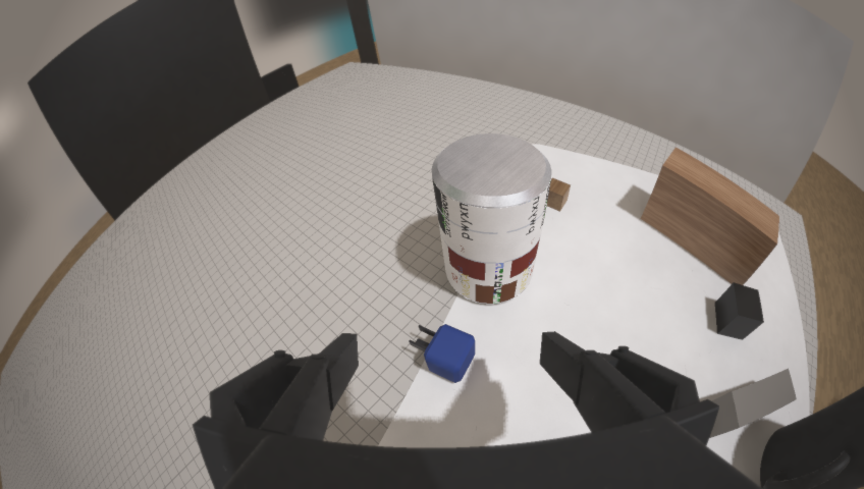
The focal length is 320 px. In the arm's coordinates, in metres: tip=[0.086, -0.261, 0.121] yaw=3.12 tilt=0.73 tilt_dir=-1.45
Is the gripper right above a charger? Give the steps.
Charger: pixel (447, 351)
Spot straight below the gripper: (458, 393)
Gap right in the picture ~ -0.004 m
Gap up in the picture ~ 0.019 m
Picture right, in the arm's axes = (cos(yaw), sin(yaw)) = (cos(3.12), sin(3.12)) = (-1.000, 0.022)
Picture up, in the arm's axes = (-sin(yaw), cos(yaw)) = (-0.022, -1.000)
Move = gap right * picture right + gap up * picture up = -0.004 * (-1.000, 0.022) + 0.019 * (-0.022, -1.000) = (0.004, -0.019) m
New position = tip + move = (0.086, -0.261) + (0.004, -0.019) = (0.090, -0.280) m
Length of the move = sqrt(0.004**2 + (-0.019)**2) = 0.019 m
Lined up (within 0.02 m)? 0.019 < 0.02, so yes
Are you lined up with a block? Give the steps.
Block: pixel (557, 194)
Spot straight below the gripper: (458, 393)
Gap right in the picture ~ 0.105 m
Gap up in the picture ~ 0.170 m
Picture right, in the arm's axes = (cos(yaw), sin(yaw)) = (cos(3.12), sin(3.12)) = (-1.000, 0.022)
Picture up, in the arm's axes = (-sin(yaw), cos(yaw)) = (-0.022, -1.000)
Move = gap right * picture right + gap up * picture up = 0.105 * (-1.000, 0.022) + 0.170 * (-0.022, -1.000) = (-0.109, -0.168) m
New position = tip + move = (0.086, -0.261) + (-0.109, -0.168) = (-0.023, -0.429) m
Length of the move = sqrt((-0.109)**2 + (-0.168)**2) = 0.200 m
Lined up (within 0.02 m)? 0.200 >= 0.02, so no
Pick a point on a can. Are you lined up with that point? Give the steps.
Can: pixel (490, 214)
Spot straight below the gripper: (458, 393)
Gap right in the picture ~ 0.026 m
Gap up in the picture ~ 0.068 m
Picture right, in the arm's axes = (cos(yaw), sin(yaw)) = (cos(3.12), sin(3.12)) = (-1.000, 0.022)
Picture up, in the arm's axes = (-sin(yaw), cos(yaw)) = (-0.022, -1.000)
Move = gap right * picture right + gap up * picture up = 0.026 * (-1.000, 0.022) + 0.068 * (-0.022, -1.000) = (-0.027, -0.067) m
New position = tip + move = (0.086, -0.261) + (-0.027, -0.067) = (0.059, -0.328) m
Length of the move = sqrt((-0.027)**2 + (-0.067)**2) = 0.072 m
Lined up (within 0.02 m)? 0.072 >= 0.02, so no
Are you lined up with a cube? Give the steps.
Cube: pixel (739, 312)
Spot straight below the gripper: (458, 393)
Gap right in the picture ~ 0.231 m
Gap up in the picture ~ 0.013 m
Picture right, in the arm's axes = (cos(yaw), sin(yaw)) = (cos(3.12), sin(3.12)) = (-1.000, 0.022)
Picture up, in the arm's axes = (-sin(yaw), cos(yaw)) = (-0.022, -1.000)
Move = gap right * picture right + gap up * picture up = 0.231 * (-1.000, 0.022) + 0.013 * (-0.022, -1.000) = (-0.231, -0.008) m
New position = tip + move = (0.086, -0.261) + (-0.231, -0.008) = (-0.145, -0.269) m
Length of the move = sqrt((-0.231)**2 + (-0.008)**2) = 0.231 m
Lined up (within 0.02 m)? 0.231 >= 0.02, so no
